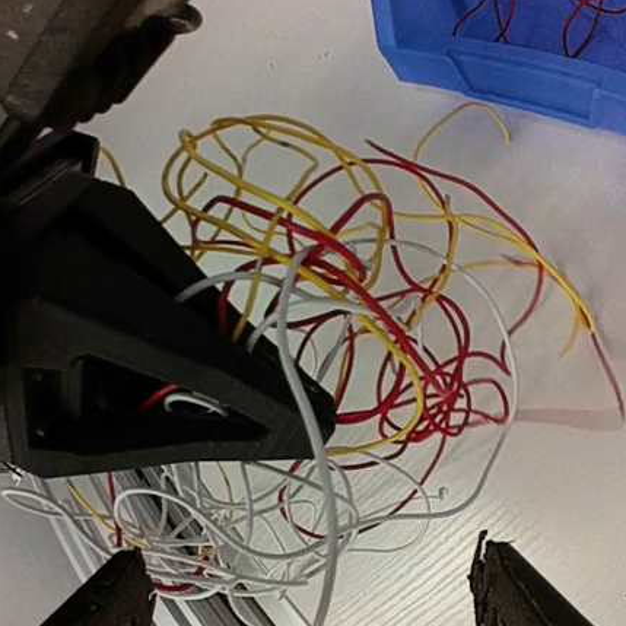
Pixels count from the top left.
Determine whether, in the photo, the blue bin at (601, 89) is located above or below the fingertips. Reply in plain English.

The blue bin at (601, 89) appears above the fingertips in the photo.

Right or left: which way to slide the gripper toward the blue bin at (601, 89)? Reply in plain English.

I'm going with right.

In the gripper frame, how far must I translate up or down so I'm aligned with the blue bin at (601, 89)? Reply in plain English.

Move 10.0 centimetres up.

